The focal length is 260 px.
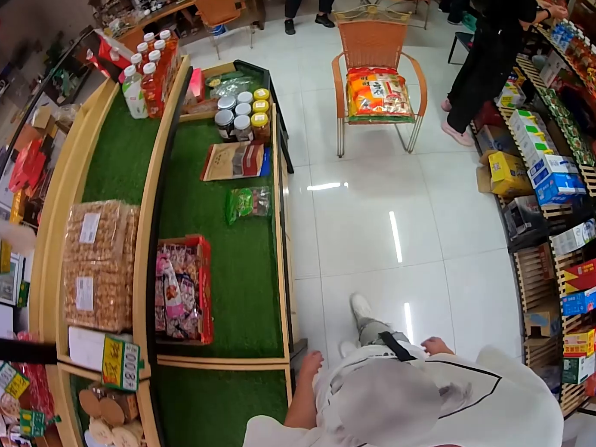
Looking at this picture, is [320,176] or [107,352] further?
[320,176]

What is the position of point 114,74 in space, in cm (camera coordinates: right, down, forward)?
(-80.3, -65.1, 80.1)

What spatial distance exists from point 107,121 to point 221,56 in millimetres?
2407

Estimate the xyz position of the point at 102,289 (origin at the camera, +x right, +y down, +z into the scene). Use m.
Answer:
(-0.461, 0.152, 0.480)

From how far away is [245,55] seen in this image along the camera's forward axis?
248.3 centimetres

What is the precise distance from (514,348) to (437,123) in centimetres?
175.4

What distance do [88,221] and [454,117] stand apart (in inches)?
85.03

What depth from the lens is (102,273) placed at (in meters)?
0.496

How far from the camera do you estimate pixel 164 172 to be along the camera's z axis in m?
0.742

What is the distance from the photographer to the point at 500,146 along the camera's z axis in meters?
1.417

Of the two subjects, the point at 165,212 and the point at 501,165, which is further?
the point at 501,165

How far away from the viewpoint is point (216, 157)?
1.130 m

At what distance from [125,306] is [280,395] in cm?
63.5

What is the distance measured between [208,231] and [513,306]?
6.203 feet

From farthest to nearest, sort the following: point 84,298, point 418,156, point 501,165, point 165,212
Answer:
point 418,156 > point 501,165 > point 165,212 > point 84,298

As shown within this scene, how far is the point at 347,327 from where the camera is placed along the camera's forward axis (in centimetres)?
141.4

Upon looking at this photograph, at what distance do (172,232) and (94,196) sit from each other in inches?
18.69

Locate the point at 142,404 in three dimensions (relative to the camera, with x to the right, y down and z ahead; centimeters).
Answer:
(-38.7, 44.0, 44.8)

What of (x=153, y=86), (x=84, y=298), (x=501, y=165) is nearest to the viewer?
(x=84, y=298)

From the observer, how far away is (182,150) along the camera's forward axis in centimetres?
121.2

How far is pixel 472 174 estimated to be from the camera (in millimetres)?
1613

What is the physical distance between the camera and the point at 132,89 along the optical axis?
0.667 metres

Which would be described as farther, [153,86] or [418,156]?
[418,156]
